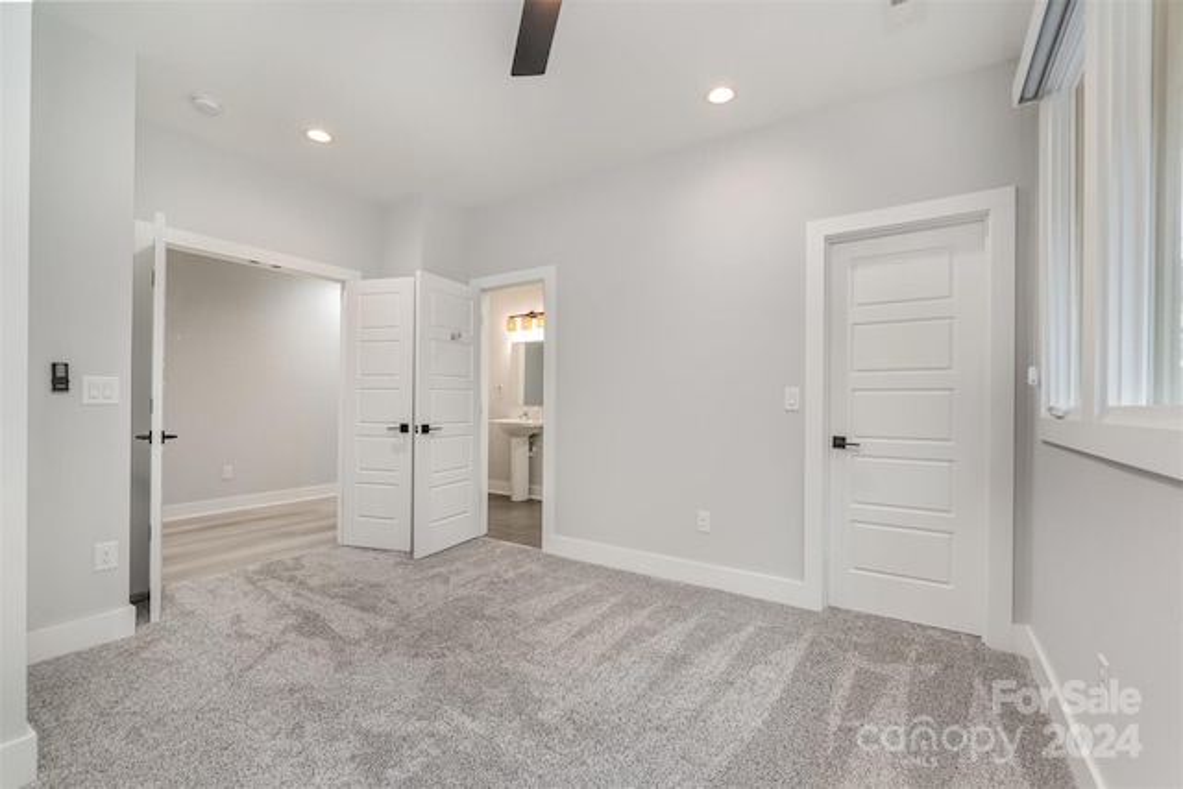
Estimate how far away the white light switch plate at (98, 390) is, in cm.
233.8
